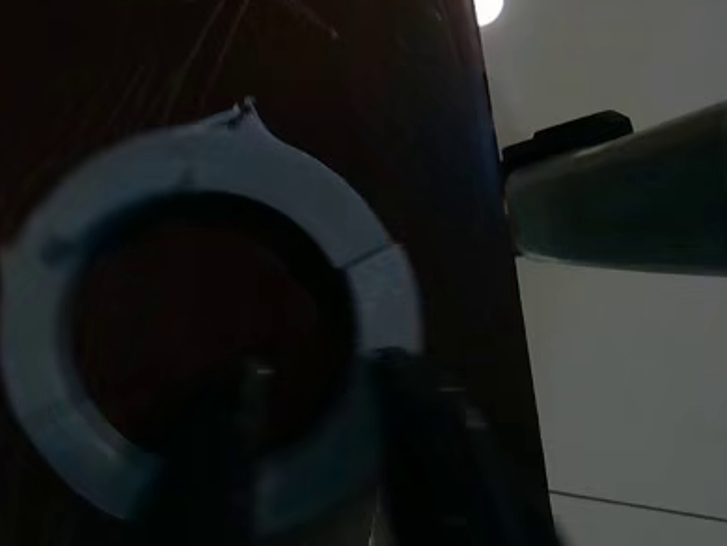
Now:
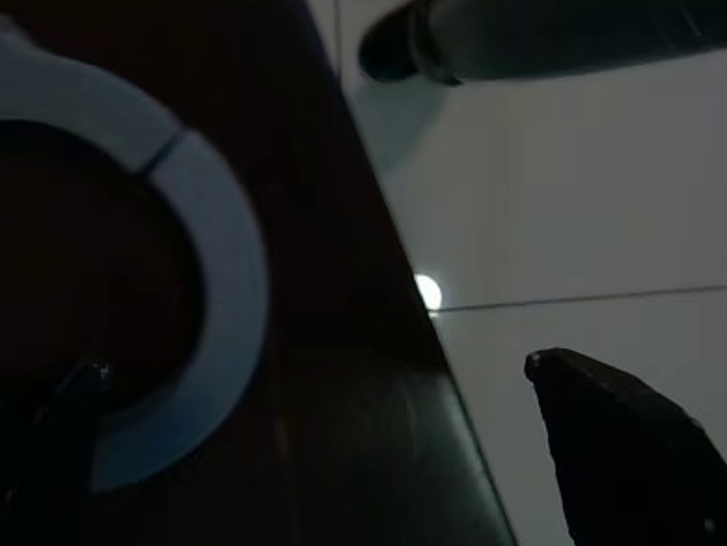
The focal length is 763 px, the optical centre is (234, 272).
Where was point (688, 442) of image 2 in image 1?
on the gripper
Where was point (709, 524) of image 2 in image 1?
on the gripper
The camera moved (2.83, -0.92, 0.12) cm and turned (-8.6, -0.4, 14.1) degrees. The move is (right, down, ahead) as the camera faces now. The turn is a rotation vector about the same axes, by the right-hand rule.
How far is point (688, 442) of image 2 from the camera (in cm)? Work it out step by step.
In image 1: it moves with the camera, so can't triangulate
Depth ≈ 7.8 cm
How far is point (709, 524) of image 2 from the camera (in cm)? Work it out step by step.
In image 1: it moves with the camera, so can't triangulate
Depth ≈ 7.0 cm
